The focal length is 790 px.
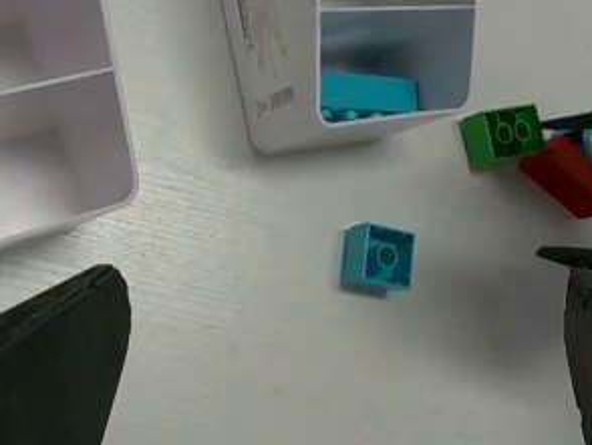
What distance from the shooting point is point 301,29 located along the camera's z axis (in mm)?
353

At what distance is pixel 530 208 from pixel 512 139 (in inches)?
2.05

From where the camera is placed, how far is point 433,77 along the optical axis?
1.371 feet

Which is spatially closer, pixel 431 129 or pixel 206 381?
pixel 206 381

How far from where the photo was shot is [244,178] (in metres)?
0.415

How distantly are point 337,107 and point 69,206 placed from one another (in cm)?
14.0

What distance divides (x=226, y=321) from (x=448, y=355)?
0.140 meters

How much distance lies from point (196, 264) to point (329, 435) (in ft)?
0.375

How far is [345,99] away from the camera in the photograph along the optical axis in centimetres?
41.1

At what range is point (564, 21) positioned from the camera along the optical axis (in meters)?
0.548

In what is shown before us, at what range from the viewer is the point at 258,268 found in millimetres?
412

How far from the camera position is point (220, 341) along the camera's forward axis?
397 millimetres

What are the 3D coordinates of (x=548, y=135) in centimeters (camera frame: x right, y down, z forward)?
(17.1, -5.9, 52.0)

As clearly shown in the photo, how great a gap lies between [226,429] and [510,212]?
0.228 m

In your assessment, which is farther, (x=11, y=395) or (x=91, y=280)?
(x=91, y=280)

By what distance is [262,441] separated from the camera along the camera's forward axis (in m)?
0.400

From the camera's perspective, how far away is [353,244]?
0.427m

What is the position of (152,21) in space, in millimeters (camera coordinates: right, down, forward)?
(-72, -102, 403)

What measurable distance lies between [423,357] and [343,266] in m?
0.074

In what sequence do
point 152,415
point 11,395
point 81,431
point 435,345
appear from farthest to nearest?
point 435,345 > point 152,415 > point 81,431 > point 11,395

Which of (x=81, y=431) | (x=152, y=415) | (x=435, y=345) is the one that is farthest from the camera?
(x=435, y=345)

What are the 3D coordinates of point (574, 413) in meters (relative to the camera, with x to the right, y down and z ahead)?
(0.181, 0.124, 0.500)

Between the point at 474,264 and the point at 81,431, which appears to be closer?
the point at 81,431
